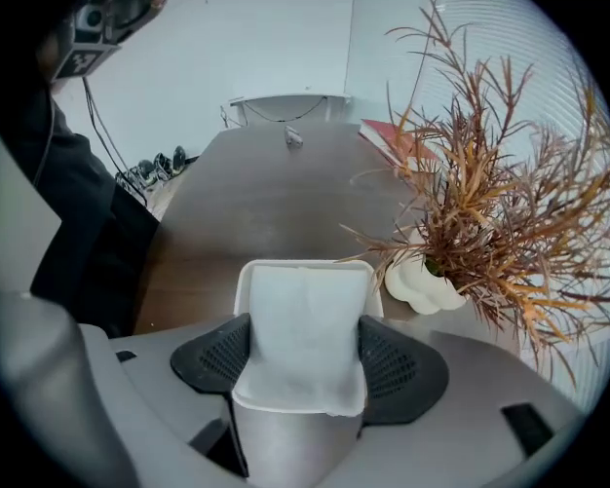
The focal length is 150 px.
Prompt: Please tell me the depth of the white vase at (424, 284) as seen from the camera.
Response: 13.0 cm.

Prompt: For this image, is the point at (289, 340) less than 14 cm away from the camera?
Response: Yes.

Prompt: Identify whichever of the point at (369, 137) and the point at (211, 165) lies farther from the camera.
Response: The point at (369, 137).

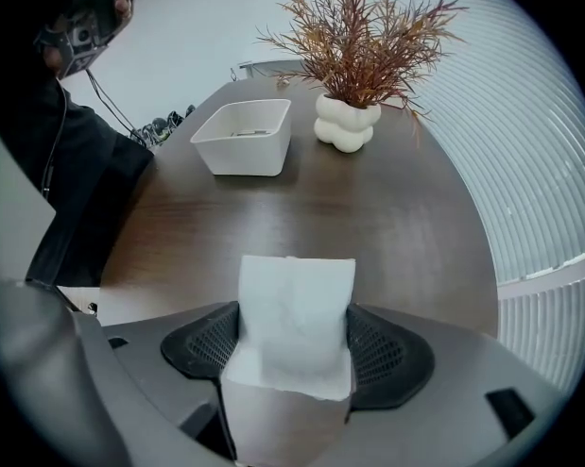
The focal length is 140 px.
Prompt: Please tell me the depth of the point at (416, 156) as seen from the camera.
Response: 23.3 cm.

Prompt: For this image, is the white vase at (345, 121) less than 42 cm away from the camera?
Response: Yes.

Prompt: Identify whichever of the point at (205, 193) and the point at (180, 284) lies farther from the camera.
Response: The point at (205, 193).

